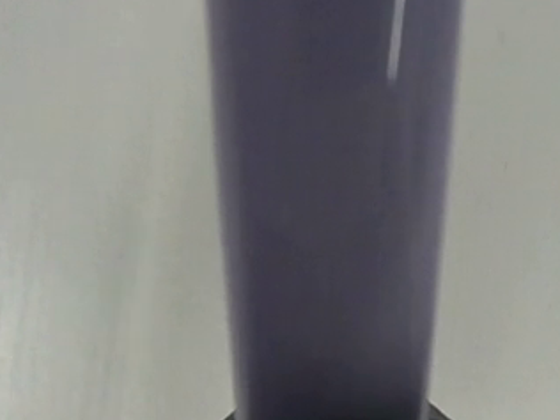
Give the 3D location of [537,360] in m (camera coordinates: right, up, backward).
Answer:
(0.100, -0.058, -0.285)

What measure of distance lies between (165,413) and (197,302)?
38 millimetres

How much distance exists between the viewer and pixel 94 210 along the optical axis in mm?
248

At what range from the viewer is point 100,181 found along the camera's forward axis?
248 millimetres

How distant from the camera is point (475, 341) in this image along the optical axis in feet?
0.915

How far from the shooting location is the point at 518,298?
0.932 ft

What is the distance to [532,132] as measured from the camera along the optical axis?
0.288 m

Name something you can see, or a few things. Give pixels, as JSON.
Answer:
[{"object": "shoulder", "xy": [339, 158]}]

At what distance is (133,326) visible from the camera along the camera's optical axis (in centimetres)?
24.9

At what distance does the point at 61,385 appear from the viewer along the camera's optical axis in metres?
0.243

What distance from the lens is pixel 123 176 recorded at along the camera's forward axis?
9.84 inches

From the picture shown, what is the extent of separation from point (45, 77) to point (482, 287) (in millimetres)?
167

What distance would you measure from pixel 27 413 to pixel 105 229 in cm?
6.1

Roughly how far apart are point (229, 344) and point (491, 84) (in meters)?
0.136

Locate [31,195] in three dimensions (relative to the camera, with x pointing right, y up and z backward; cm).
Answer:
(-7.6, 0.4, -24.3)
